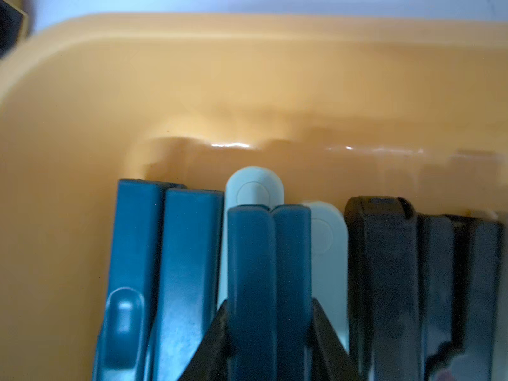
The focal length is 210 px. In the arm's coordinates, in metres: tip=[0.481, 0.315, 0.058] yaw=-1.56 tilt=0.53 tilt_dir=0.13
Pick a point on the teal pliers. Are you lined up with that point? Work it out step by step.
Teal pliers: pixel (329, 273)
Spot straight below the gripper: (271, 309)
Gap right in the picture ≈ 0.026 m
Gap up in the picture ≈ 0.013 m
Picture right, in the arm's axes = (cos(yaw), sin(yaw)) = (cos(-1.56), sin(-1.56)) = (0.011, -1.000)
Picture up, in the arm's axes = (-sin(yaw), cos(yaw)) = (1.000, 0.011)
Move = gap right × picture right + gap up × picture up = 0.026 × (0.011, -1.000) + 0.013 × (1.000, 0.011) = (0.013, -0.026) m
Target = tip + move = (0.481, 0.315) + (0.013, -0.026) = (0.494, 0.289) m
Distance to move = √(0.013² + (-0.026)²) = 0.029 m
Lined up (within 0.02 m)? 0.029 ≥ 0.02, so no
